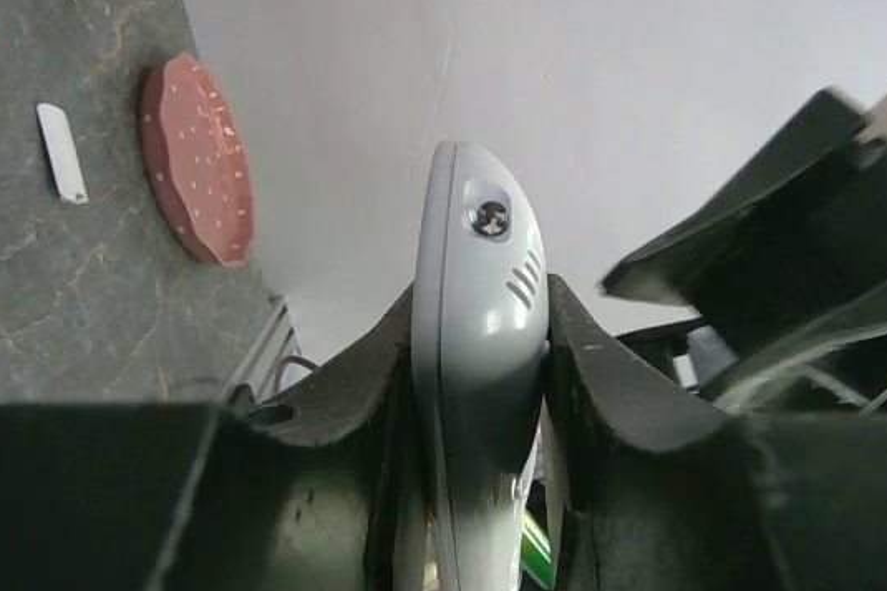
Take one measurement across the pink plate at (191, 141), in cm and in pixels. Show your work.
Real size ≈ 17.9 cm
Edge pixels: (164, 67), (229, 264)
Apparent size = √((229 − 164)² + (264 − 67)²) = 207 px
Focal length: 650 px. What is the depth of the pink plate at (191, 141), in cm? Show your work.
Depth = focal length × real size / apparent size = 650 × 17.9 / 207 = 56.2 cm
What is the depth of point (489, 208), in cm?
11.3
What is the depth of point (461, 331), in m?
0.098
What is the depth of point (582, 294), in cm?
85.2
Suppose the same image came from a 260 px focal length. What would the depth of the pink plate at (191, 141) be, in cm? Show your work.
Depth = focal length × real size / apparent size = 260 × 17.9 / 207 = 22.5 cm
